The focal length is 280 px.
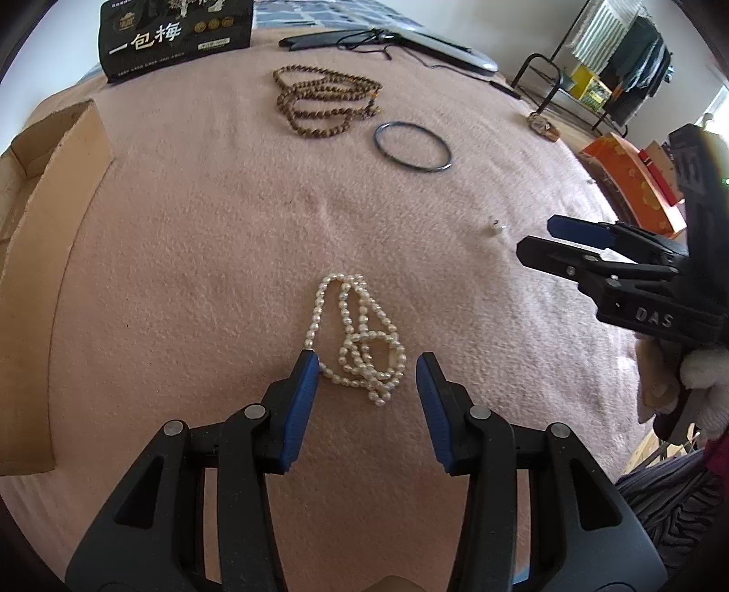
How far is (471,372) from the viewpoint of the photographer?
145mm

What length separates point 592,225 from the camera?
0.16 meters

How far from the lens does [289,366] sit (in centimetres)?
12.6

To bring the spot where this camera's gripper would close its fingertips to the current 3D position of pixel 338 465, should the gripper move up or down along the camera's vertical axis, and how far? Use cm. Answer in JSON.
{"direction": "down", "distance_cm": 4.8}

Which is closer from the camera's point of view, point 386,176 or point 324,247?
point 324,247

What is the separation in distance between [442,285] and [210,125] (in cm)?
22.4

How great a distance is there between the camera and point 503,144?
26.6 cm

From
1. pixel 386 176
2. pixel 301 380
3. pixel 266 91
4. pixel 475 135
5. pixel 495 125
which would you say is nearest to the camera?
pixel 301 380

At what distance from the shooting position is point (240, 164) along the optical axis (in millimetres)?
169

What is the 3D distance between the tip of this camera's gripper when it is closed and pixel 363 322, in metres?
0.02

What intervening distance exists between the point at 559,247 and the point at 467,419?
11.3cm

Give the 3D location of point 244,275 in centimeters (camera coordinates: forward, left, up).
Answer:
(13.8, 6.3, 0.6)

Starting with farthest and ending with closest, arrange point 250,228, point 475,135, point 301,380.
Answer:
point 475,135 → point 250,228 → point 301,380

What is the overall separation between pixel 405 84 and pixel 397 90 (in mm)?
31

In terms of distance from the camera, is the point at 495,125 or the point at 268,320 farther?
the point at 495,125

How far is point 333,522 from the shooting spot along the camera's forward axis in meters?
0.10

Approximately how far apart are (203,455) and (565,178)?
43.2 cm

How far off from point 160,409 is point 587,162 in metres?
1.91

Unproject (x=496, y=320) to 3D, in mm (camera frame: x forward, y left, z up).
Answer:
(163, -82, -21)

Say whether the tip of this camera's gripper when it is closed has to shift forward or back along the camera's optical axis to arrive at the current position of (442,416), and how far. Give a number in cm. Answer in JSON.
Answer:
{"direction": "back", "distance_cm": 5.1}

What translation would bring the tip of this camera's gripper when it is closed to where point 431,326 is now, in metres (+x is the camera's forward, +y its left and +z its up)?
(0.021, -0.036, 0.014)

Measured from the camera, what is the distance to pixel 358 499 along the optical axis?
10.5cm

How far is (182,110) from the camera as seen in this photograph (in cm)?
18.5

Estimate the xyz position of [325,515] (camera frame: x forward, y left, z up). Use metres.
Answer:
(0.099, 0.019, -0.107)

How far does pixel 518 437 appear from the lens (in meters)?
0.07

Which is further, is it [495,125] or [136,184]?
[495,125]

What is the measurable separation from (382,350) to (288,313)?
50 millimetres
